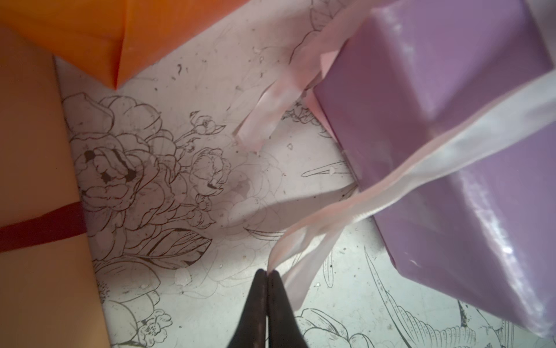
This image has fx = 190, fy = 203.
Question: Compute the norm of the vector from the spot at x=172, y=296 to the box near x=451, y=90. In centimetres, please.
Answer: About 18.7 cm

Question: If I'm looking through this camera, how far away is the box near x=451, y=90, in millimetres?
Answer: About 74 mm

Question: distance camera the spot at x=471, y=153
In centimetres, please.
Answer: About 7.3 cm

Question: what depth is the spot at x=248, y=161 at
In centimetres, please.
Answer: About 14.3 cm

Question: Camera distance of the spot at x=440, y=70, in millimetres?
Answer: About 74 mm

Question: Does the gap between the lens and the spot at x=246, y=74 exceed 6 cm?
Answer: Yes

